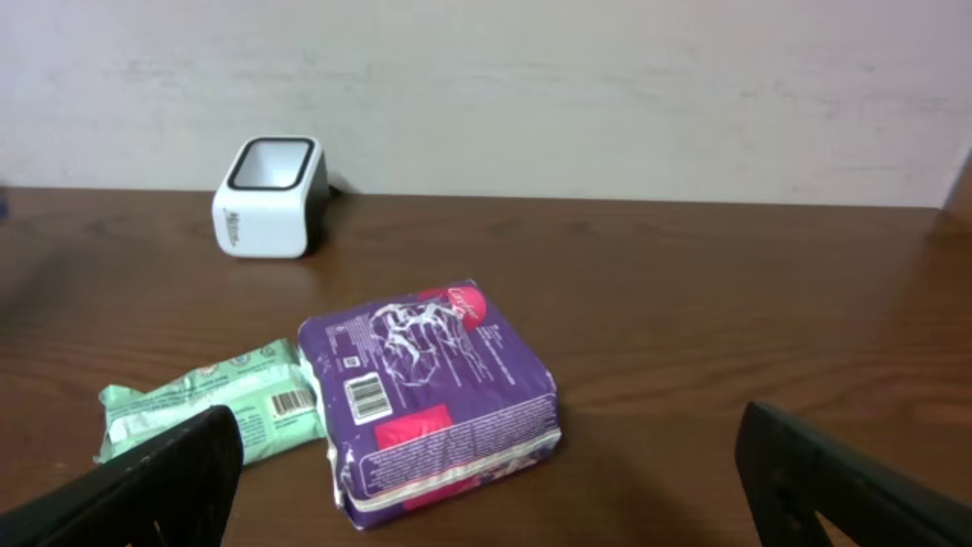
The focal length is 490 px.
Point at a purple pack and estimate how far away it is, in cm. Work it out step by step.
Location: (436, 389)
Edge pixels: (326, 426), (547, 371)
Span in pixels = √((547 − 326)² + (426 − 371)²) = 228 px
Real span ≈ 11.4 cm
Depth = focal length × real span / span in pixels = 490 × 11.4 / 228 = 24.5 cm
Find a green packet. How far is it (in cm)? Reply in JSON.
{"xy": [254, 382], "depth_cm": 28.5}
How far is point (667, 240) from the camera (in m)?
0.508
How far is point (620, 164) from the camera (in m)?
0.574
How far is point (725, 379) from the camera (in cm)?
33.8
